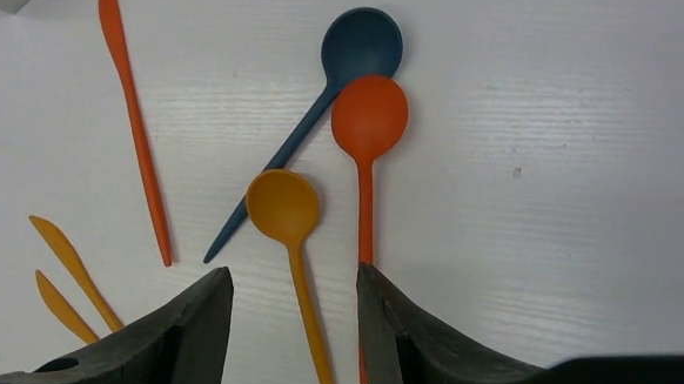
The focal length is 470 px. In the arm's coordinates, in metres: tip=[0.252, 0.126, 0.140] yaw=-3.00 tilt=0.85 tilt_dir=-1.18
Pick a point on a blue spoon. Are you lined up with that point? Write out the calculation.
Blue spoon: pixel (361, 46)
Where the gripper would land if lowered vertically: (356, 237)
Error right in the picture ~ 0.004 m
Error up in the picture ~ 0.101 m
Picture right, in the arm's axes = (cos(yaw), sin(yaw)) = (cos(-3.00), sin(-3.00)) = (-0.990, -0.141)
Picture up, in the arm's axes = (-sin(yaw), cos(yaw)) = (0.141, -0.990)
Move = error right * picture right + error up * picture up = 0.004 * (-0.990, -0.141) + 0.101 * (0.141, -0.990) = (0.010, -0.101) m
Target = tip + move = (0.252, 0.126) + (0.010, -0.101) = (0.262, 0.025) m
Length of the move = sqrt(0.010**2 + (-0.101)**2) = 0.101 m
Lined up (within 0.02 m)? 0.101 >= 0.02, so no
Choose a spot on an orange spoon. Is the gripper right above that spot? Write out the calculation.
Orange spoon: pixel (369, 114)
Where the gripper would land if lowered vertically: (356, 237)
Error right in the picture ~ 0.009 m
Error up in the picture ~ 0.064 m
Picture right, in the arm's axes = (cos(yaw), sin(yaw)) = (cos(-3.00), sin(-3.00)) = (-0.990, -0.141)
Picture up, in the arm's axes = (-sin(yaw), cos(yaw)) = (0.141, -0.990)
Move = error right * picture right + error up * picture up = 0.009 * (-0.990, -0.141) + 0.064 * (0.141, -0.990) = (0.000, -0.065) m
Target = tip + move = (0.252, 0.126) + (0.000, -0.065) = (0.252, 0.061) m
Length of the move = sqrt(0.000**2 + (-0.065)**2) = 0.065 m
Lined up (within 0.02 m)? 0.065 >= 0.02, so no
